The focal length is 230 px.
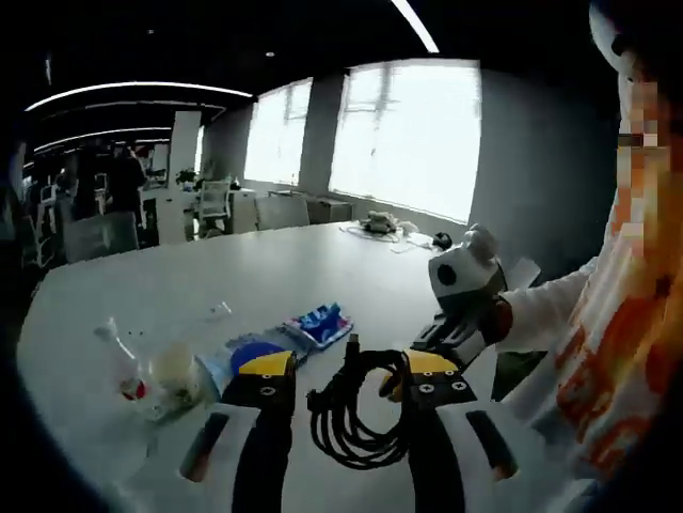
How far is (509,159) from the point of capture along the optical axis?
153.4cm

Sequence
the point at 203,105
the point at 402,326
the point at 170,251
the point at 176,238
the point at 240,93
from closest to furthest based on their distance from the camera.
the point at 402,326 → the point at 170,251 → the point at 176,238 → the point at 240,93 → the point at 203,105

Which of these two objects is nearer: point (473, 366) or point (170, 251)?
point (473, 366)

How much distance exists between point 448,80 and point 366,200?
5.651 ft

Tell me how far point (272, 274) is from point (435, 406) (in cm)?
70.7

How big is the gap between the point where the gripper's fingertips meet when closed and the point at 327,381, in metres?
0.285

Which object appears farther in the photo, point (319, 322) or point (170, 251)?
point (170, 251)

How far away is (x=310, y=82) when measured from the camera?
2.789 meters

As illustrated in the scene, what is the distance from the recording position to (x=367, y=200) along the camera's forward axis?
8.345 feet

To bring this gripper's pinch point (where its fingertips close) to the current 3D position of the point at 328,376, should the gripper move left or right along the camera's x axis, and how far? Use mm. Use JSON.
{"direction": "left", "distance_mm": 33}

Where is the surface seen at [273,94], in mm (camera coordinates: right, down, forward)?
(-1408, -3018, 3330)

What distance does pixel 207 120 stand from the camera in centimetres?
475.7

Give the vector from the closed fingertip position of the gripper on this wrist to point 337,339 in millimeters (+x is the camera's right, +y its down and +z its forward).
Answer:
(-20, 135, 343)

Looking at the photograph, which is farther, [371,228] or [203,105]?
[203,105]

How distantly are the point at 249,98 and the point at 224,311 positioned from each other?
5151 mm

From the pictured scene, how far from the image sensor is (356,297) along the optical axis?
0.665 m

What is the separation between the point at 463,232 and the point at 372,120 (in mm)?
1655

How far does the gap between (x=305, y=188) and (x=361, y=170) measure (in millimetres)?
931

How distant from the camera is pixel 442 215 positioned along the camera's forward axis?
2.107 meters

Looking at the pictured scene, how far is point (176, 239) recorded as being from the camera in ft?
7.911

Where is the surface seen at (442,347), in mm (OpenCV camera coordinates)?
(87, 86, 182)

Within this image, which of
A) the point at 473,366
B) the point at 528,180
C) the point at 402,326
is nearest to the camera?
the point at 473,366

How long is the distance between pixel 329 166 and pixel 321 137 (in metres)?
0.467

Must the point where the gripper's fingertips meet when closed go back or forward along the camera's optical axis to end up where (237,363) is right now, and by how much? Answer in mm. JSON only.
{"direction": "forward", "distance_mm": 199}

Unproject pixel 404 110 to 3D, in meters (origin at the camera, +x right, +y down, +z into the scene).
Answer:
(0.634, -1.591, 2.089)

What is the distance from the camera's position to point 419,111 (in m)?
1.993

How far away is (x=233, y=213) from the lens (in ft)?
9.916
